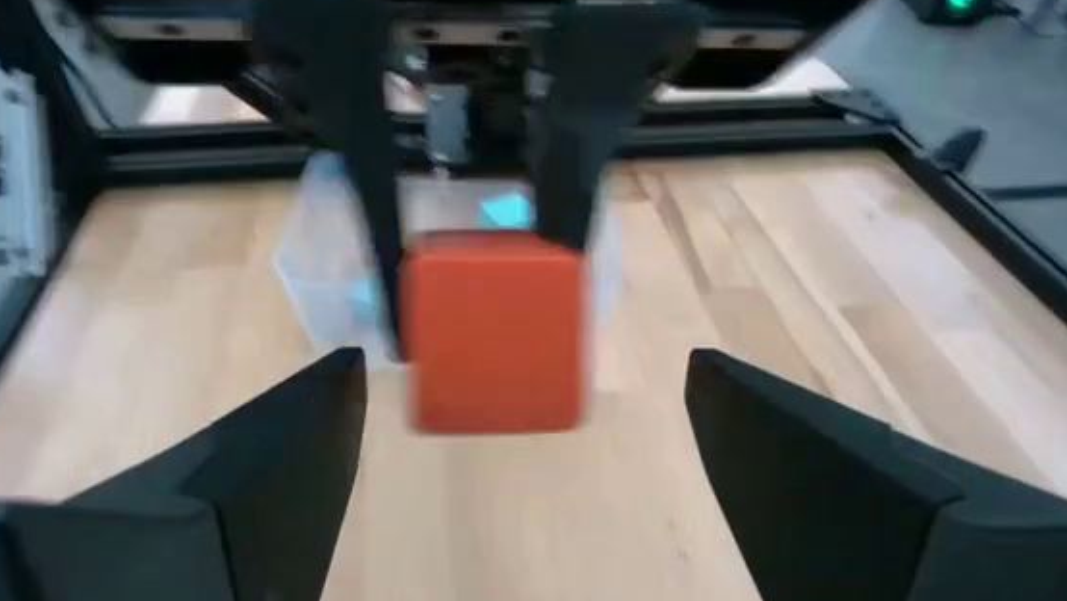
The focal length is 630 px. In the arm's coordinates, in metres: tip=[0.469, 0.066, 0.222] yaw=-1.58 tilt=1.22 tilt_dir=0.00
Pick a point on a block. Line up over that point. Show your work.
Block: pixel (497, 334)
Going straight down, the gripper lands at: (526, 387)
Offset right in the picture ~ -0.005 m
Offset up in the picture ~ 0.001 m
Picture right, in the arm's axes = (cos(yaw), sin(yaw)) = (cos(-1.58), sin(-1.58)) = (-0.009, -1.000)
Picture up, in the arm's axes = (-sin(yaw), cos(yaw)) = (1.000, -0.009)
Move = offset right * picture right + offset up * picture up = -0.005 * (-0.009, -1.000) + 0.001 * (1.000, -0.009) = (0.001, 0.005) m
Goal = tip + move = (0.469, 0.066) + (0.001, 0.005) = (0.470, 0.071) m
Length of the move = sqrt(0.001**2 + 0.005**2) = 0.005 m
Lined up already (within 0.02 m)? 0.005 < 0.02, so yes
